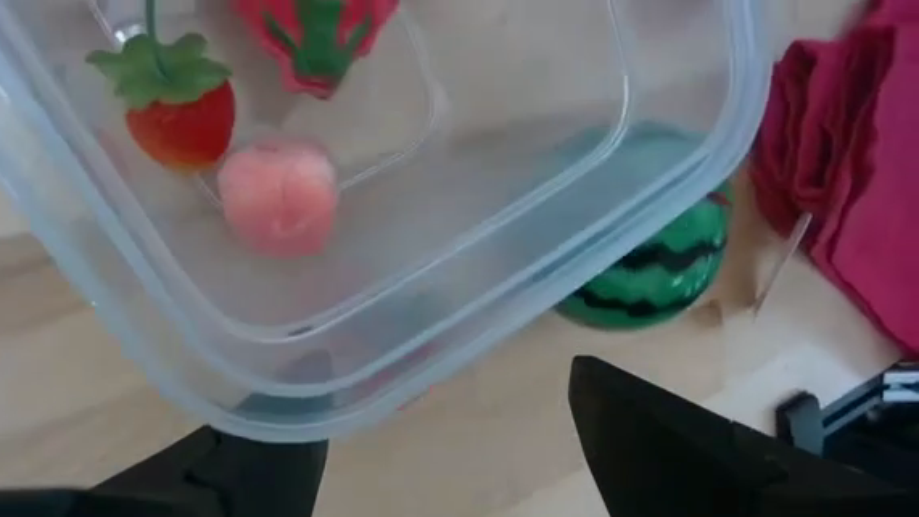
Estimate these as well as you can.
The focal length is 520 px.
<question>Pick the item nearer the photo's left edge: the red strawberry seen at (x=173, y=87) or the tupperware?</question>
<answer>The red strawberry.</answer>
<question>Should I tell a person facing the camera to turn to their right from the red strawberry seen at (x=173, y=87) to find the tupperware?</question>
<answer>No.</answer>
